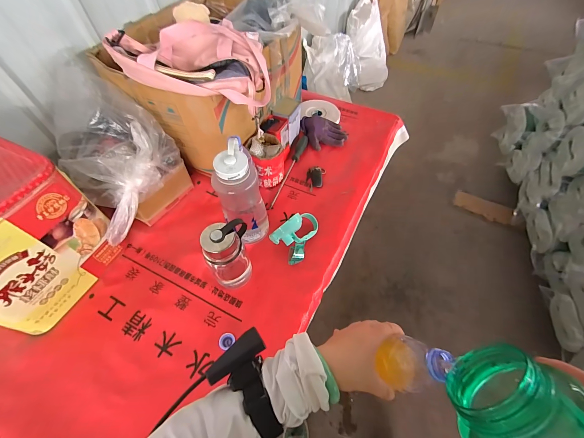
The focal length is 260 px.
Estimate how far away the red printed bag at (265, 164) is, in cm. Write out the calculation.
Endpoints: (267, 133), (267, 188)
Actual size ≈ 15.6 cm
Apparent size = 188 − 133 = 55 px
Depth = focal length × actual size ÷ apparent size = 260 × 15.6 ÷ 55 = 73.7 cm
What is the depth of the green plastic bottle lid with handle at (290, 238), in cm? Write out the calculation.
Endpoints: (277, 244), (311, 214)
Actual size ≈ 11.3 cm
Apparent size = √((311 − 277)² + (244 − 214)²) = 45 px
Depth = focal length × actual size ÷ apparent size = 260 × 11.3 ÷ 45 = 65.3 cm
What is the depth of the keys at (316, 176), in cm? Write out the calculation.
Endpoints: (315, 166), (315, 187)
Actual size ≈ 6.4 cm
Apparent size = 187 − 166 = 21 px
Depth = focal length × actual size ÷ apparent size = 260 × 6.4 ÷ 21 = 79.2 cm
